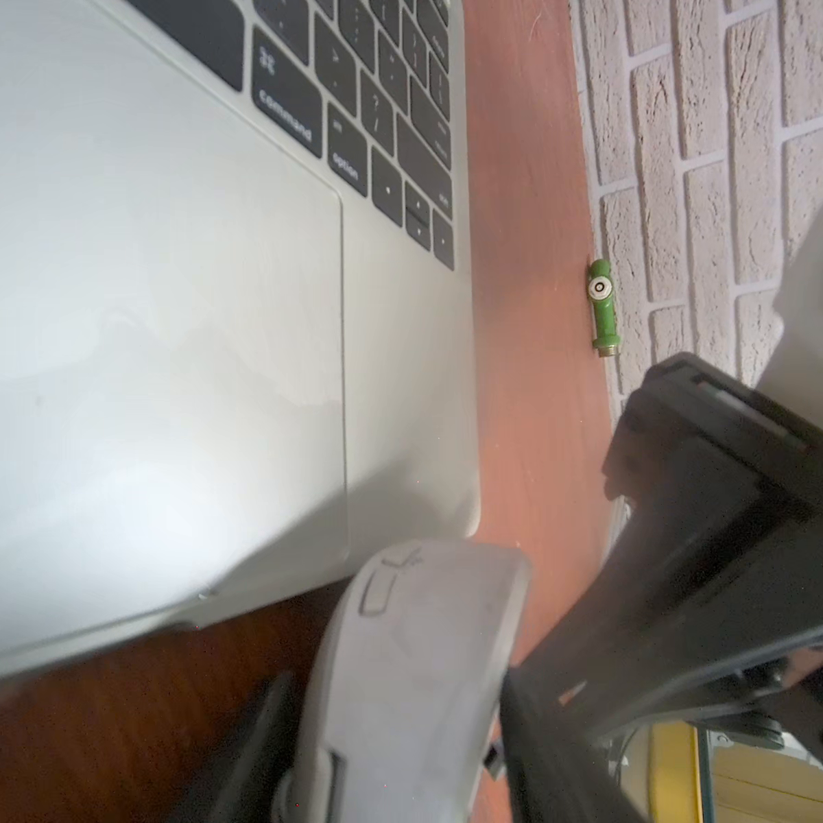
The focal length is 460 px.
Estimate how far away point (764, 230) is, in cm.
51.4
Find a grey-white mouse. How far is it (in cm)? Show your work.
Position in the image: (416, 677)
Edges: (314, 664), (497, 710)
Apparent span = sqrt((497 - 314)^2 + (710 - 664)^2) = 189 px
True span: about 3.3 cm
Distance from the camera = focal length * true span / apparent span = 460 * 3.3 / 189 = 8.0 cm
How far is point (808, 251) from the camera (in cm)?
8.3
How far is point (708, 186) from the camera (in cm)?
52.6
